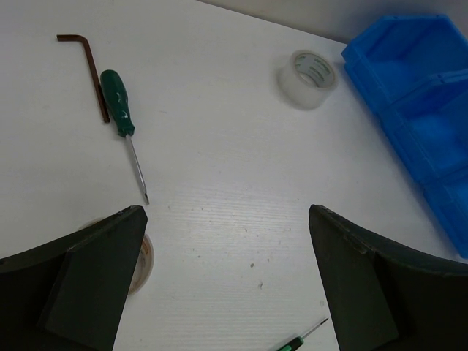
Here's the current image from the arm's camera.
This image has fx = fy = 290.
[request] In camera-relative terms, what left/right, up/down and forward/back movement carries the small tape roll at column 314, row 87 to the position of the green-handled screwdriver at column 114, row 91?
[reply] left 29.4 cm, down 3.7 cm, back 9.8 cm
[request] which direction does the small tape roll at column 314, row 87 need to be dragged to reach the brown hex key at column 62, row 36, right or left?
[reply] left
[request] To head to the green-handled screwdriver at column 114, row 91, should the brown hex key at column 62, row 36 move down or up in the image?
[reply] down
